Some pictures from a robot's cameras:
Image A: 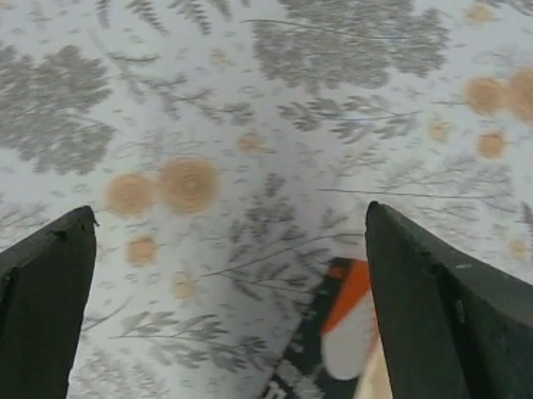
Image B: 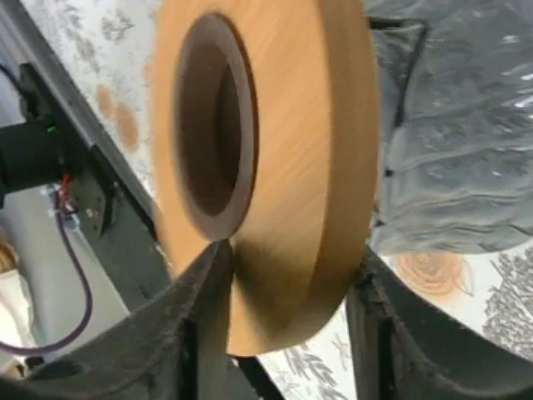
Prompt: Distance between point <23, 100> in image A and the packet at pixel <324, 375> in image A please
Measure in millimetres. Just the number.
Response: 262

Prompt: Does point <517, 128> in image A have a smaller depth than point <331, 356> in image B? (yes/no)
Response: No.

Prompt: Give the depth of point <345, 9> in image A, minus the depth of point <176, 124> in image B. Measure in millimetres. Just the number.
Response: 238

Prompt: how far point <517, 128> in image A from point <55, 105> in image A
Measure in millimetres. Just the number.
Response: 348

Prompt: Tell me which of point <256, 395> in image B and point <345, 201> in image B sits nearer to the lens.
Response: point <345, 201> in image B

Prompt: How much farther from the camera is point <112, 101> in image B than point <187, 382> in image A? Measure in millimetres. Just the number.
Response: 102

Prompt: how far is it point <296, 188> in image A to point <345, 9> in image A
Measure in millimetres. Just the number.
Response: 143

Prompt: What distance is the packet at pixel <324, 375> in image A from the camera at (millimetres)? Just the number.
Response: 325

